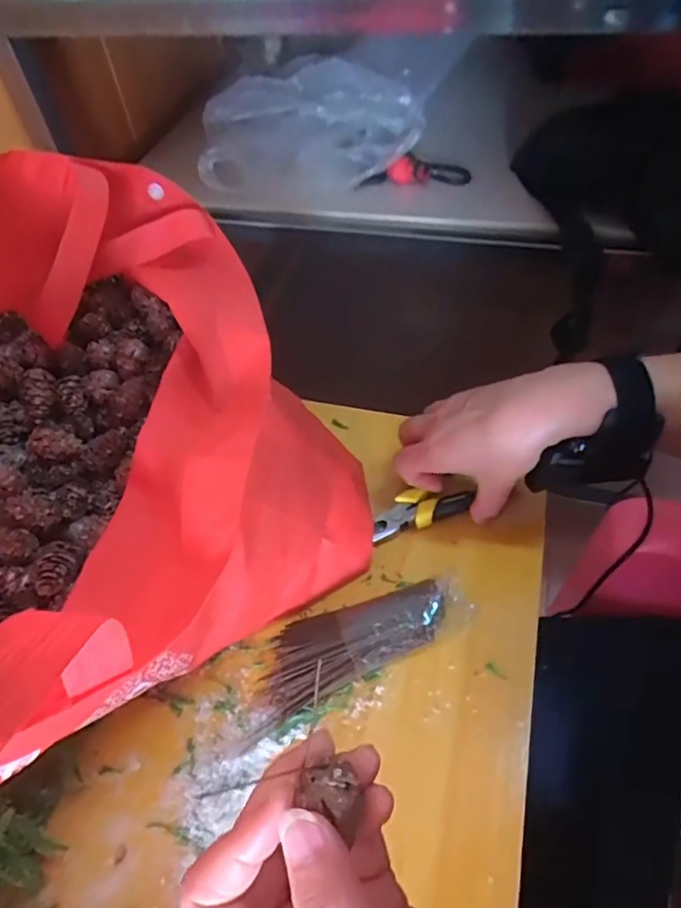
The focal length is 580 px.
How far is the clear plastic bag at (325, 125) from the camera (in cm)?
61.6
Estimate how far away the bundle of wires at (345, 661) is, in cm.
37.2
